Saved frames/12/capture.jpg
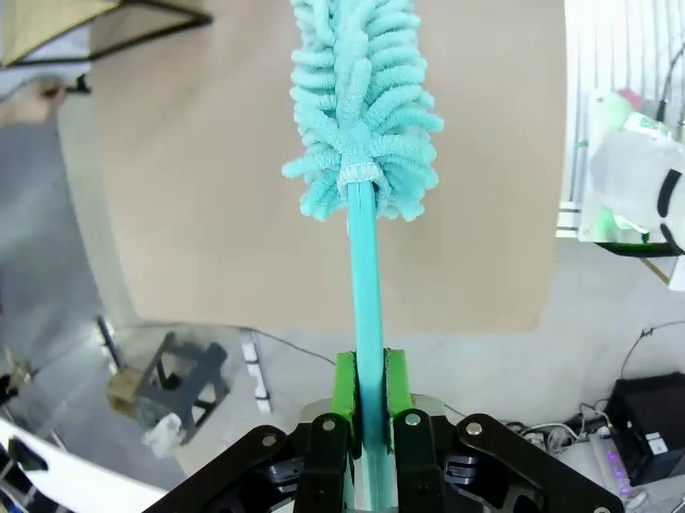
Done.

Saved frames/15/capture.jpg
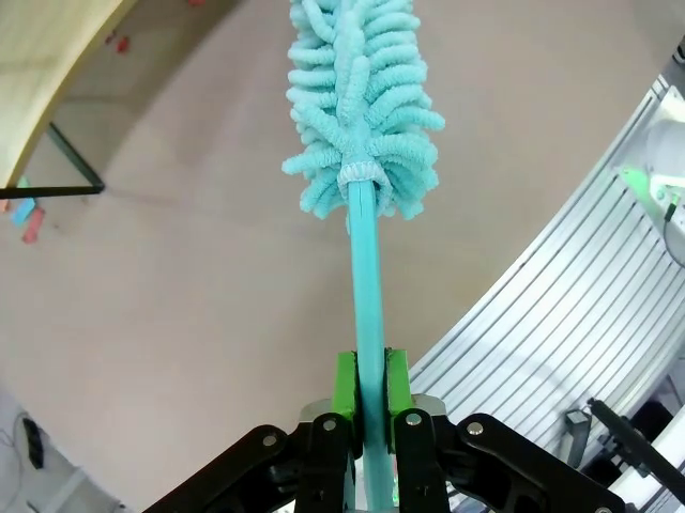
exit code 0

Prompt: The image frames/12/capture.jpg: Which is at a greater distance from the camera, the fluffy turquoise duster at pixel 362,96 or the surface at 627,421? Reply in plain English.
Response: For the fluffy turquoise duster at pixel 362,96 versus the surface at 627,421, the deeper object is the surface at 627,421.

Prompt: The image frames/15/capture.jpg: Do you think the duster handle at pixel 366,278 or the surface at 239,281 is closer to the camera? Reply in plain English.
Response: The duster handle at pixel 366,278 and the surface at 239,281 differ in depth, and the closer of them is the duster handle at pixel 366,278.

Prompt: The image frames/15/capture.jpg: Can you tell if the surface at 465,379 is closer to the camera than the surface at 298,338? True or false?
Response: False.

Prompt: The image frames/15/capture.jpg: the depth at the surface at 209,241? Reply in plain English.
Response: The picture puts the surface at 209,241 at a depth of 38.9 centimeters.

